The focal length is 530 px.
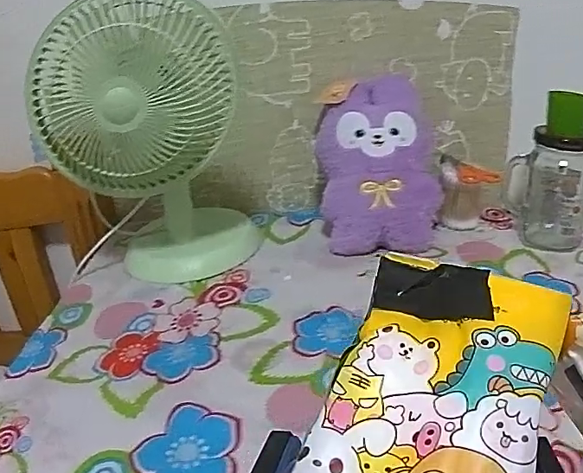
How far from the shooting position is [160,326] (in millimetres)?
512

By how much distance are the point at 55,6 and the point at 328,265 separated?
0.52m

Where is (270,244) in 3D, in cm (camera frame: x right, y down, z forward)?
(-2.6, 0.9, 65.1)

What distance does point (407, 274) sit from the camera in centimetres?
12.7

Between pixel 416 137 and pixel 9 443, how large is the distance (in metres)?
0.52

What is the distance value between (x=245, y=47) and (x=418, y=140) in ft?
0.83

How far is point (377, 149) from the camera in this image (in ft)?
1.94

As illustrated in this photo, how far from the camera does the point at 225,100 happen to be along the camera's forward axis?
1.625 ft

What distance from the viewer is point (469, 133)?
26.62 inches

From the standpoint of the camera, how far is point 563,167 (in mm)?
537

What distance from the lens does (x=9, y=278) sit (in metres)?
0.80

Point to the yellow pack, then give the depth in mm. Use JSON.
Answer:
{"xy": [434, 422], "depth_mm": 99}

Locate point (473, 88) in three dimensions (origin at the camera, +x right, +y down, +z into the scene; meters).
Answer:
(0.228, -0.198, 0.649)

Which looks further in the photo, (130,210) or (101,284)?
(130,210)

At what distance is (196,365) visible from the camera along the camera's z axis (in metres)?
0.45

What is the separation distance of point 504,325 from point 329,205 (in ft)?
1.64

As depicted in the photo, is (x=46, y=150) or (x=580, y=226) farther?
(x=580, y=226)
